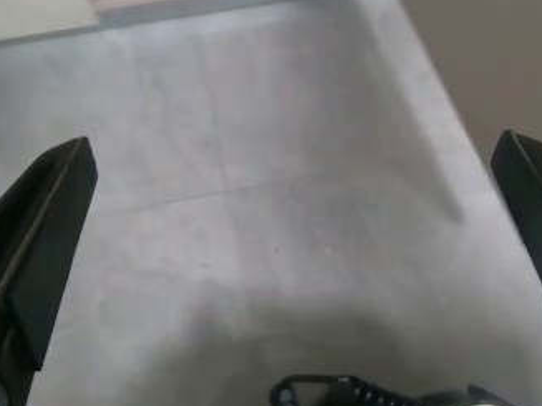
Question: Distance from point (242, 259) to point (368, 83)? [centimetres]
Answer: I get 32.5 cm.

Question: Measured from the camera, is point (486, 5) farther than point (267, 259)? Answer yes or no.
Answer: no

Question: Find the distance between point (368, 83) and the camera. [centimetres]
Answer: Approximately 79.8 cm.

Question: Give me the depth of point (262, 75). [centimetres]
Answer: 78.1 cm from the camera.

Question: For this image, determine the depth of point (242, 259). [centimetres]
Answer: 72.2 cm or so.

